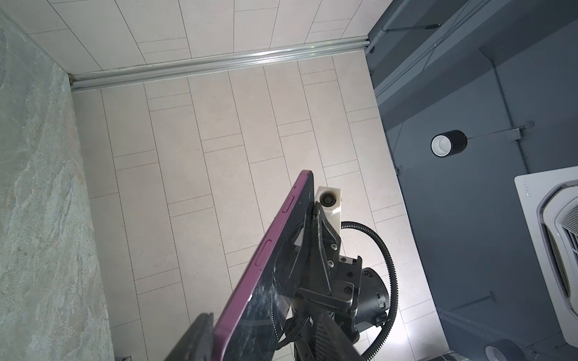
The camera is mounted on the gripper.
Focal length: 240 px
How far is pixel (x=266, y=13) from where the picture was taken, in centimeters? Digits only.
63.9
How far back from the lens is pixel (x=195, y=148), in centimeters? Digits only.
69.7
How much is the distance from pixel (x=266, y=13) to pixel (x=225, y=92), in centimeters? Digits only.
23.6
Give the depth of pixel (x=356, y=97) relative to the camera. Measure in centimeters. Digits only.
86.8
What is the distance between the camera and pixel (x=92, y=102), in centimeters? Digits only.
63.8
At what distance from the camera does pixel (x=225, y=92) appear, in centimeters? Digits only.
74.6
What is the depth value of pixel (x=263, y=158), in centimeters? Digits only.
74.7
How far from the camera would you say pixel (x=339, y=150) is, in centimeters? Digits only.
81.9
